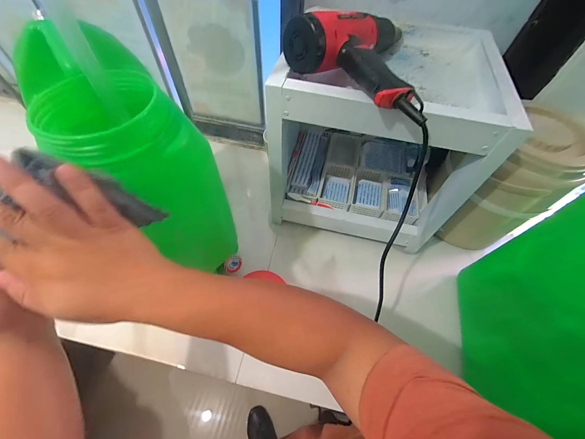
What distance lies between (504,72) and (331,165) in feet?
1.180

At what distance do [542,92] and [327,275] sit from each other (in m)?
0.580

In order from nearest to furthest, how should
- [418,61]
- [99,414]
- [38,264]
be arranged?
1. [38,264]
2. [418,61]
3. [99,414]

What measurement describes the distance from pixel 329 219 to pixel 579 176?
446 mm

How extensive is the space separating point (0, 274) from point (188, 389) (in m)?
1.346

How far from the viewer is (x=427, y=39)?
1.659 ft

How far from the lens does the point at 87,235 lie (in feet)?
0.765

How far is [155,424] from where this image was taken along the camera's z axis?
1159mm

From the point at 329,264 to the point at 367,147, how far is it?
13.25 inches

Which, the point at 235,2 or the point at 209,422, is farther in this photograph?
the point at 209,422

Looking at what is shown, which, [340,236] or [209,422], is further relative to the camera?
[209,422]

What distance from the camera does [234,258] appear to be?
55.9 cm

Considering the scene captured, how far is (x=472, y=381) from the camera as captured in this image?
1.518 feet

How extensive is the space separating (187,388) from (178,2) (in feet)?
4.935

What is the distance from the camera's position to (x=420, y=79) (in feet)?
1.500

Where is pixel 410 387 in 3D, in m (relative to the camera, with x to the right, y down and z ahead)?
(0.103, 0.147, 0.230)

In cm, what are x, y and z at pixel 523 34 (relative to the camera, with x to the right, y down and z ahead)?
(43.6, -35.0, 49.7)

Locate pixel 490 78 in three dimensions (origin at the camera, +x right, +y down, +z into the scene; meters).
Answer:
(0.320, -0.228, 0.425)

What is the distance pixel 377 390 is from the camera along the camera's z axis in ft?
0.785

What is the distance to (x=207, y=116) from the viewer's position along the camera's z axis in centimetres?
78.0

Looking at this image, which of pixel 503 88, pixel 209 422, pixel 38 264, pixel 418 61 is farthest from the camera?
pixel 209 422

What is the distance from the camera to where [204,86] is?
69.9cm

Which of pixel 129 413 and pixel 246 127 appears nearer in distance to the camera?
pixel 246 127
